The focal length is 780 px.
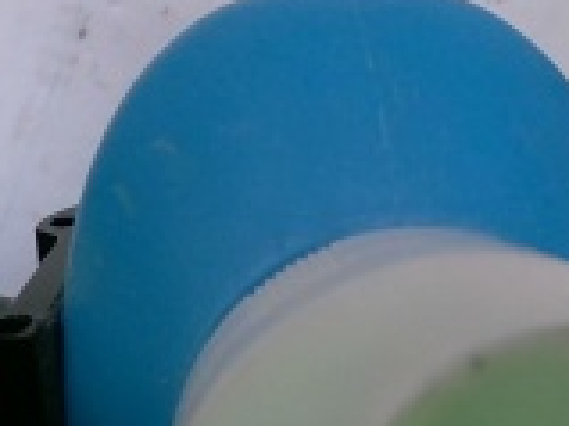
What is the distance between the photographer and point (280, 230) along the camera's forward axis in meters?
0.074

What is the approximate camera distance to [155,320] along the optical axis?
0.077 m

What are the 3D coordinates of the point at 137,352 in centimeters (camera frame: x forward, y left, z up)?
(7.8, 1.5, -1.4)

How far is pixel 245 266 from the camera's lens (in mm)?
74

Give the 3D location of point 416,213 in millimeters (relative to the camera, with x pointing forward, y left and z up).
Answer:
(75, -13, 0)

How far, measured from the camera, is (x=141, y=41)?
0.359 metres

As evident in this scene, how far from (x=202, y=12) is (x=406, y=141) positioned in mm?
297

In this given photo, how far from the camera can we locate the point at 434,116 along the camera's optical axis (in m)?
0.081

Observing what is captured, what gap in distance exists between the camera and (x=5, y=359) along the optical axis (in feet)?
0.270

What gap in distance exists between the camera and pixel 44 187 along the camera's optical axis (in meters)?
0.362

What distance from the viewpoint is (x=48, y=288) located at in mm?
94

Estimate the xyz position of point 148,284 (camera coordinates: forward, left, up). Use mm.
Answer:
(79, 14, -7)

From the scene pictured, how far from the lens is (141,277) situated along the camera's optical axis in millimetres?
79

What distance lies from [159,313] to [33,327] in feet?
0.055

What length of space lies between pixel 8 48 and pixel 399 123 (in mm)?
315
